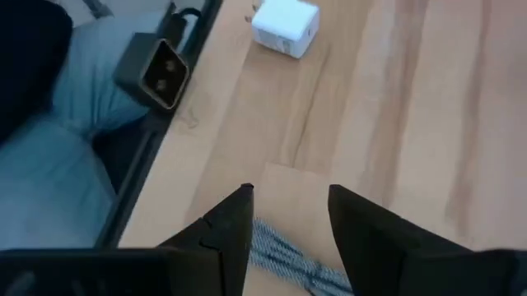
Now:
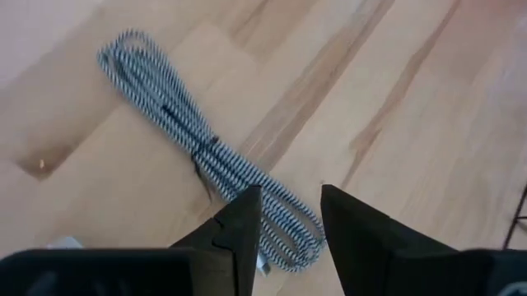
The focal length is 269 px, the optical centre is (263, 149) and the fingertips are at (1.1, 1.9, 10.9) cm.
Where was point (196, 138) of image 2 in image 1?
[304, 272]
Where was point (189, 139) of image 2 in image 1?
[299, 275]
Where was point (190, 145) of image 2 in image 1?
[302, 280]
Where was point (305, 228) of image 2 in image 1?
out of view
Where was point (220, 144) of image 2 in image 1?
[323, 268]
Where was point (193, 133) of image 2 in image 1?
[299, 268]
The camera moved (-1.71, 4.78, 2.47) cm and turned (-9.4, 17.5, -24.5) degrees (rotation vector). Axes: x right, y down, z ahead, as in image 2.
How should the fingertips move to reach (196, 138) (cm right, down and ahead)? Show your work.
Same point in image 1: (304, 272)
Lens distortion: small
Without the rotation = (304, 272) rotated by (9.4, -17.5, 24.5) degrees = (179, 214)
Disparity in y = 214 - 138 = 76 px
Pixels from centre = 214 - 149 = 65 px
Depth = (focal length × move down - pixels from centre × move ahead) / disparity = (269 × 4.78 - 65 × 2.47) / 76 = (1285.82 - 160.55) / 76 = 1125.27 / 76 = 14.8 cm
Right of the camera = (x - centre x) × depth / focal length = (196 - 263) × 14.8 / 269 = -3.7 cm
Down from the camera = (y - centre y) × depth / focal length = (138 - 149) × 14.8 / 269 = -0.6 cm
From the fingertips = (right, down, depth) - fingertips = (-3.7, -0.6, 14.8) - (1.1, 1.9, 10.9) = (-4.8, -2.5, 3.9) cm
Between the fingers? no
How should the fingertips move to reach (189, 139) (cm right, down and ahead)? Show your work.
Same point in image 1: (299, 275)
Lens distortion: small
Without the rotation = (299, 275) rotated by (9.4, -17.5, 24.5) degrees = (174, 215)
Disparity in y = 215 - 139 = 76 px
Pixels from centre = 215 - 149 = 66 px
Depth = (focal length × move down - pixels from centre × move ahead) / disparity = (269 × 4.78 - 66 × 2.47) / 76 = (1285.82 - 163.02) / 76 = 1122.8 / 76 = 14.8 cm
Right of the camera = (x - centre x) × depth / focal length = (189 - 263) × 14.8 / 269 = -4.1 cm
Down from the camera = (y - centre y) × depth / focal length = (139 - 149) × 14.8 / 269 = -0.6 cm
From the fingertips = (right, down, depth) - fingertips = (-4.1, -0.6, 14.8) - (1.1, 1.9, 10.9) = (-5.2, -2.5, 3.9) cm
Between the fingers? no
